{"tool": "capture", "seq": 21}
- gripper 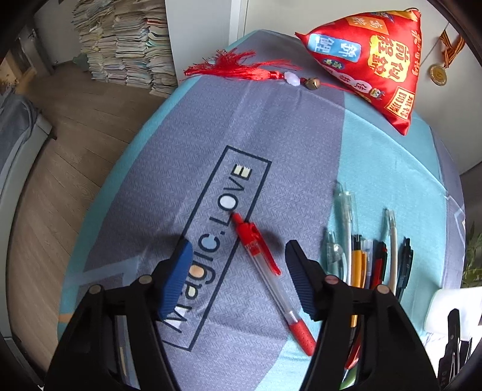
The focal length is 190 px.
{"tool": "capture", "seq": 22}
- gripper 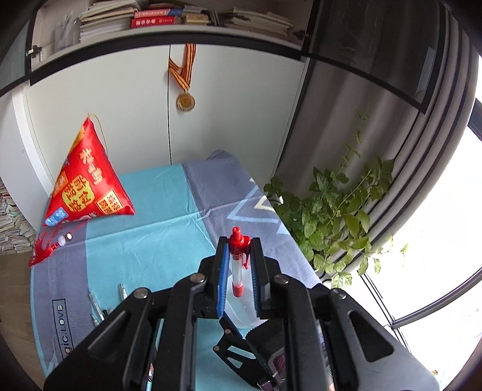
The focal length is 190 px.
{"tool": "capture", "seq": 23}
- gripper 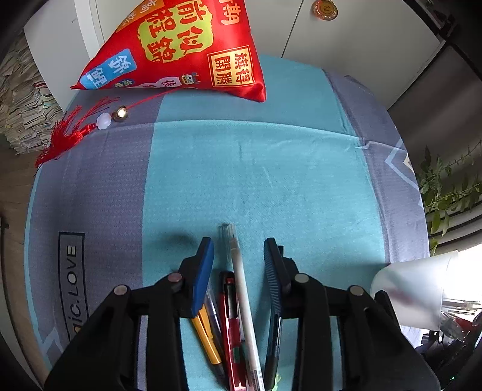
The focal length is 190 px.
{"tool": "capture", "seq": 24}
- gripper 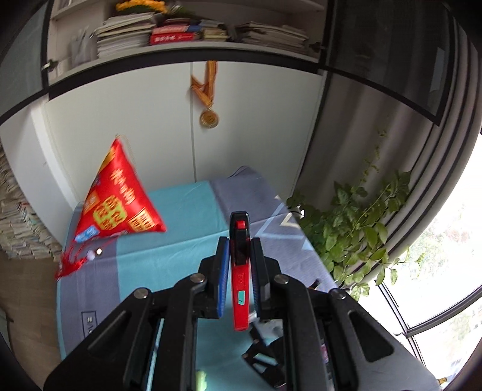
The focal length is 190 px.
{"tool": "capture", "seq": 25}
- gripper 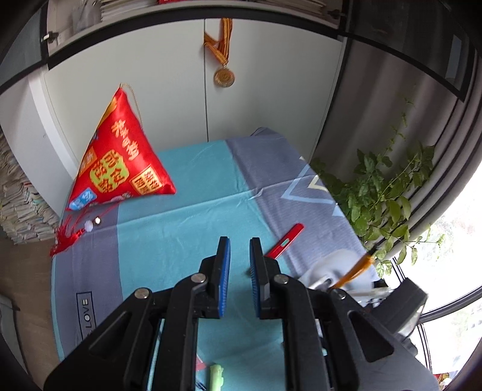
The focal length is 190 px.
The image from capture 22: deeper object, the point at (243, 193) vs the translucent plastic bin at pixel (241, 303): the point at (243, 193)
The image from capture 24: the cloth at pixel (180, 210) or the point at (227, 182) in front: the cloth at pixel (180, 210)
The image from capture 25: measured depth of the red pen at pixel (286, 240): 27.1 centimetres
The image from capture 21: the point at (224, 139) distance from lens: 14.8 centimetres
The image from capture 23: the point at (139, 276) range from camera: 12.0 centimetres
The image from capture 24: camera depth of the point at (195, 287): 7.2 centimetres
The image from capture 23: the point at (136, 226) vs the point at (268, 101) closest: the point at (136, 226)
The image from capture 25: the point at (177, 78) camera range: 43.0 centimetres
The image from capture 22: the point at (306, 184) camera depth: 86.0 centimetres
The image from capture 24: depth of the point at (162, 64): 39.5 centimetres
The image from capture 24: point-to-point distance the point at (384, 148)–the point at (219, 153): 61.7 centimetres
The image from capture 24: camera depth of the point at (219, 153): 68.6 centimetres
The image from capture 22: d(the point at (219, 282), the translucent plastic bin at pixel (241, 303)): 21.5 centimetres
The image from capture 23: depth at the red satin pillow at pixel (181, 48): 11.2 centimetres
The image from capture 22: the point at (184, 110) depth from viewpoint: 53.0 centimetres
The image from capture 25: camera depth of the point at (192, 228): 28.1 centimetres
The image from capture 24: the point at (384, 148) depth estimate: 49.1 centimetres
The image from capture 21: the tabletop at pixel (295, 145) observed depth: 15.4 centimetres
